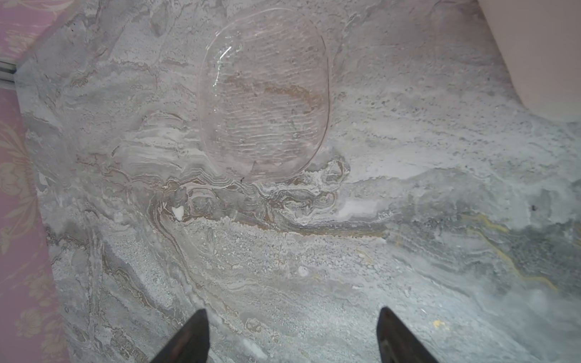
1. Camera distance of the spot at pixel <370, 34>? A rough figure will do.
20 centimetres.
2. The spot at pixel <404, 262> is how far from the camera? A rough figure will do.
20 centimetres.
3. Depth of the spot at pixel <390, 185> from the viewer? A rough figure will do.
20 centimetres.
